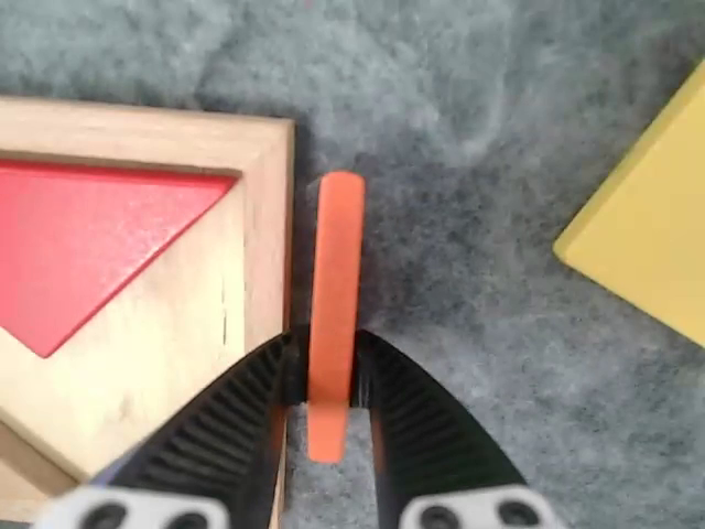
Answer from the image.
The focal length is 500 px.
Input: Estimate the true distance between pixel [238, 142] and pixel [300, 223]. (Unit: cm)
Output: 2.5
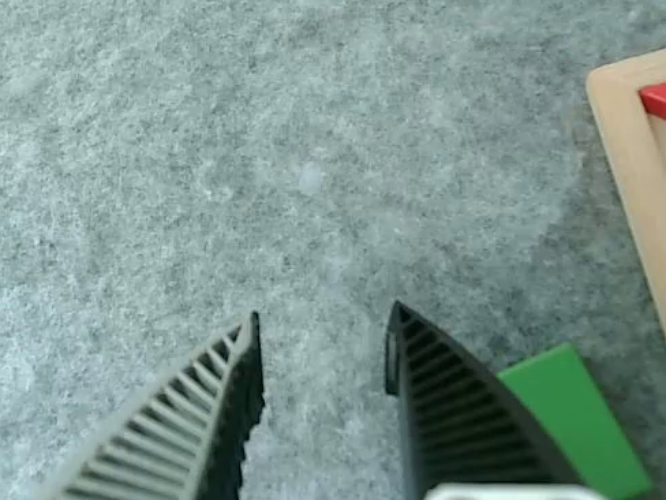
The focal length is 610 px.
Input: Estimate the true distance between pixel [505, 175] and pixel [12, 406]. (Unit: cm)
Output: 16.1
